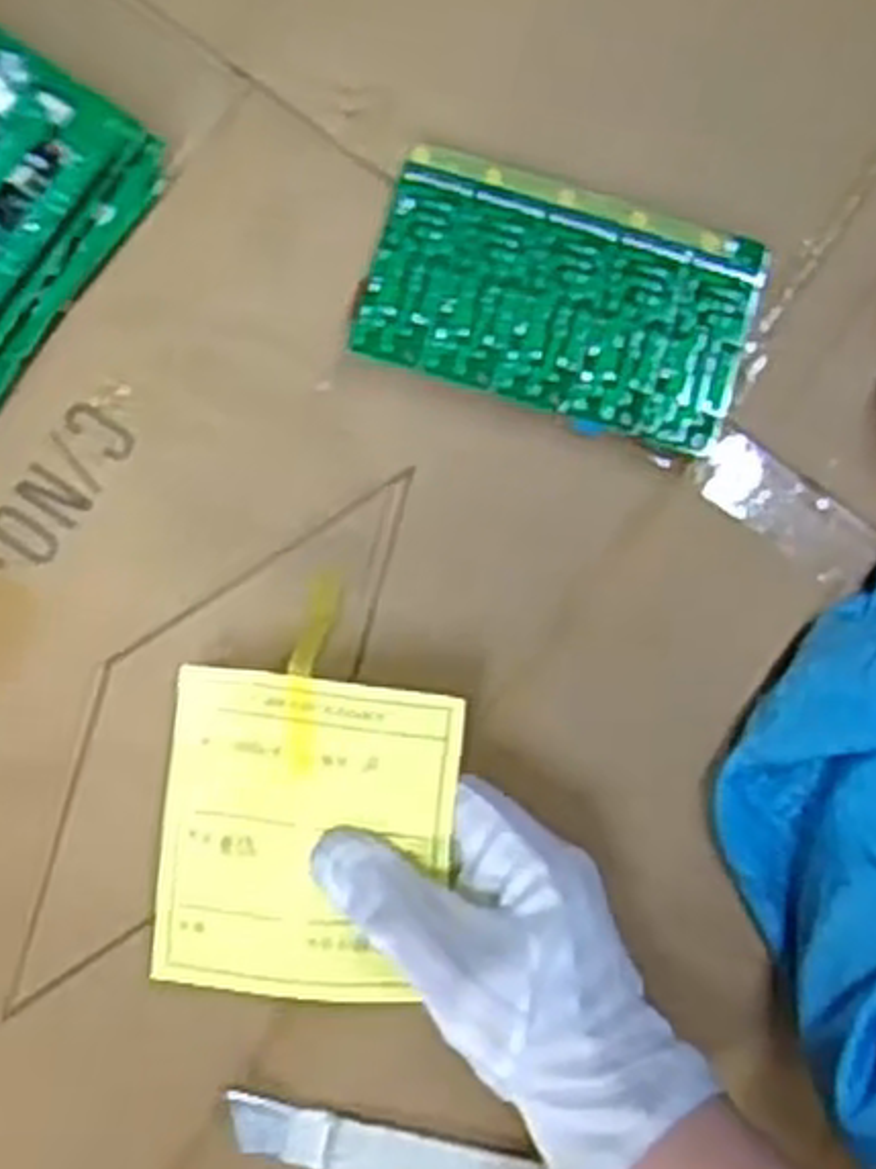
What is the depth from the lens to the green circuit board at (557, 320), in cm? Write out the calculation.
Opposite edges: (375, 246), (744, 357)
Real size across the line of sight ≈ 13.6 cm
Size in pixels = √((744 - 375)² + (357 - 246)²) = 385 px
Focal length ≈ 1460 px
Distance from the camera = focal length · real size / size in pixels = 1460 · 13.6 / 385 = 51.6 cm
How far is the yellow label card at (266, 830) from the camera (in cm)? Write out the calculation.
Opposite edges: (325, 678), (288, 999)
Real size across the line of sight ≈ 10.5 cm
Size in pixels = √((325 - 288)² + (999 - 678)²) = 323 px
Distance from the camera = focal length · real size / size in pixels = 1460 · 10.5 / 323 = 47.5 cm
